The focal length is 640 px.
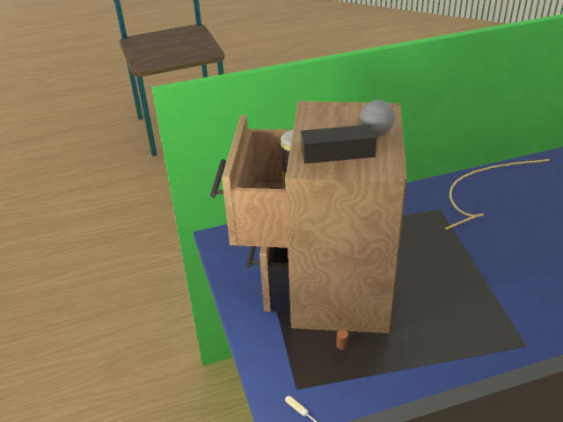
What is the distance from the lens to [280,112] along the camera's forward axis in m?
1.660

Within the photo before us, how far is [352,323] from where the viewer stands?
1.161 m

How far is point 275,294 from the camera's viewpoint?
1.169 m

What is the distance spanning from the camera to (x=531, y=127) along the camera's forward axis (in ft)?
6.484

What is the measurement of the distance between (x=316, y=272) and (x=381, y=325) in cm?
17.3

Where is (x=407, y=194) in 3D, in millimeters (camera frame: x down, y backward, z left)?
(-38, -1488, -293)

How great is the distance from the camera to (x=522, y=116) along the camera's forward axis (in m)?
1.936

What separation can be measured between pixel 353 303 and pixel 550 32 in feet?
3.649

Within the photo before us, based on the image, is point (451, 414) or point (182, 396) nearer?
point (451, 414)

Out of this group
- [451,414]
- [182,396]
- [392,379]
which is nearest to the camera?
[451,414]

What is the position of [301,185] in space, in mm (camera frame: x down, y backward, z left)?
(-38, -978, -30)

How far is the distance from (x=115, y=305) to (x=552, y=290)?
1.641 metres

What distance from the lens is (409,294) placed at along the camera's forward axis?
124.0 centimetres

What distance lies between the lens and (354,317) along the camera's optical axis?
115.1cm

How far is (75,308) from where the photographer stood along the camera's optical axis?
239.4cm

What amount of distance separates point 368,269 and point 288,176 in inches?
8.84

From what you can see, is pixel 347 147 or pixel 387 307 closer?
pixel 347 147

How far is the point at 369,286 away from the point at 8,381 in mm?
1556

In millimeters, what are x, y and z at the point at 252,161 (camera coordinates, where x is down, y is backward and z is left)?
(-92, -1187, 55)

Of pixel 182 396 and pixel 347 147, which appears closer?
pixel 347 147

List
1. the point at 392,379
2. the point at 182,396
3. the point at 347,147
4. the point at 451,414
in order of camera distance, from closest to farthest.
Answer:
the point at 451,414 < the point at 347,147 < the point at 392,379 < the point at 182,396

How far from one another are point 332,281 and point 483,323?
306 millimetres

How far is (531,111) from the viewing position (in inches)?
76.16
